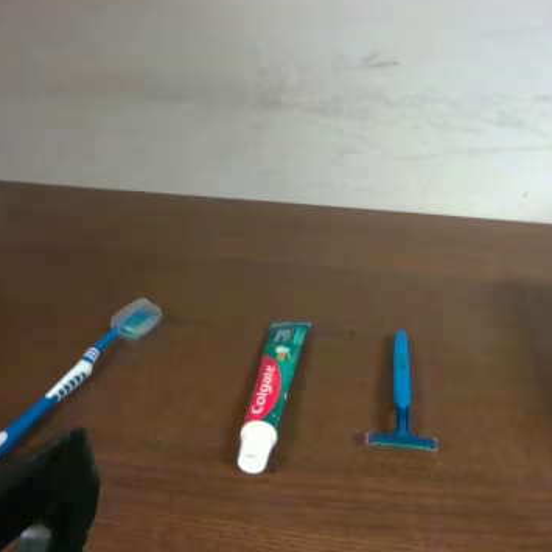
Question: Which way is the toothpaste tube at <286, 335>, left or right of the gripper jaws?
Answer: Left

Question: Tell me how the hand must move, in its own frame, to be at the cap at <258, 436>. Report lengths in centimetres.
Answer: Left: 4.9 cm / down: 13.6 cm / forward: 14.5 cm

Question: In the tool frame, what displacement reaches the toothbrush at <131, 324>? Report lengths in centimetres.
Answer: Left: 16.3 cm / down: 13.1 cm / forward: 25.6 cm

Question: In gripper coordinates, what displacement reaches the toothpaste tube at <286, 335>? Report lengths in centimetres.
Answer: Left: 4.3 cm / down: 13.5 cm / forward: 24.8 cm

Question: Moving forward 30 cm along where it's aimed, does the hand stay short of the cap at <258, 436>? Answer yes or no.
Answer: No

